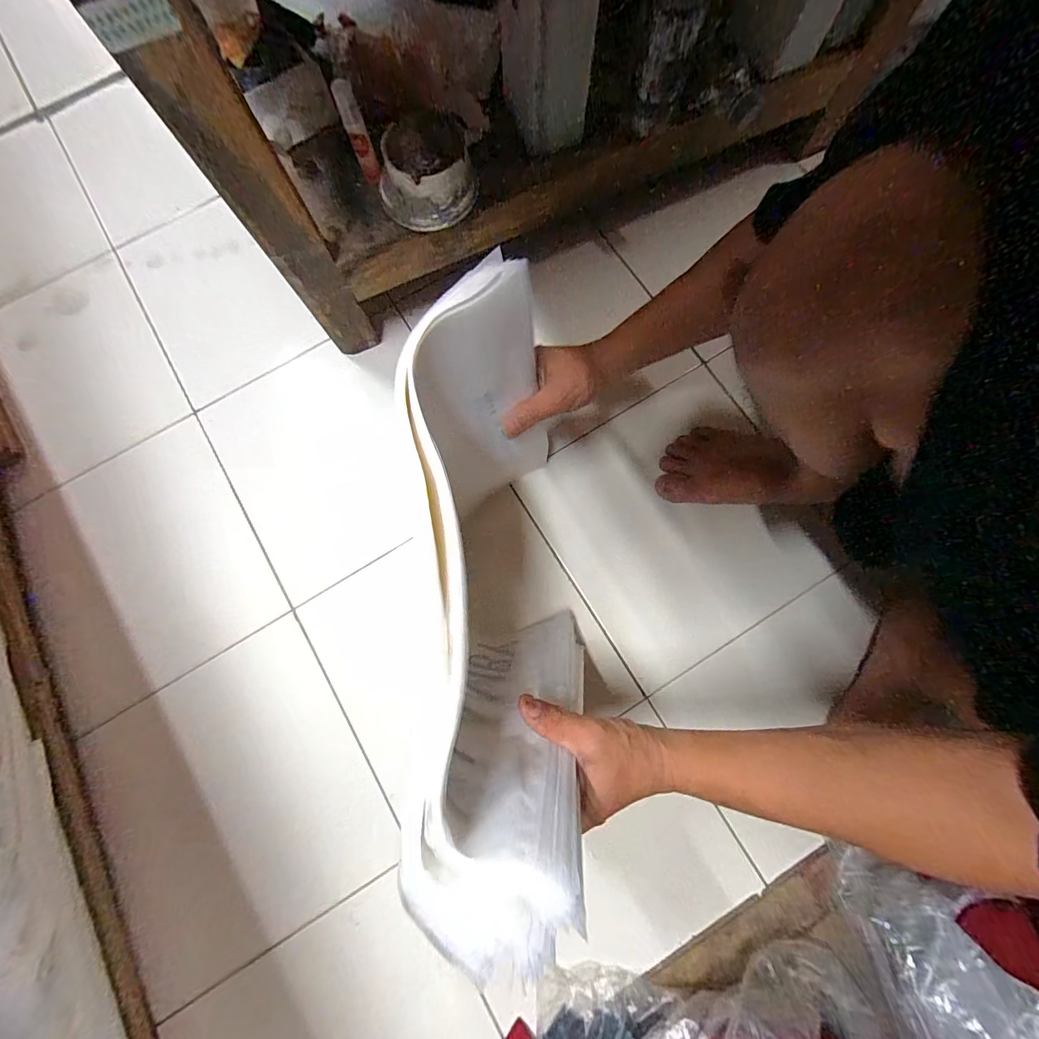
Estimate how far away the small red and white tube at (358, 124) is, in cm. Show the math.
Edges: (337, 76), (375, 183)
True size ≈ 11.4 cm
Apparent size = √((375 - 337)² + (183 - 76)²) = 114 px
Focal length ≈ 440 px
Distance from the camera = focal length × true size / apparent size = 440 × 11.4 / 114 = 44.0 cm
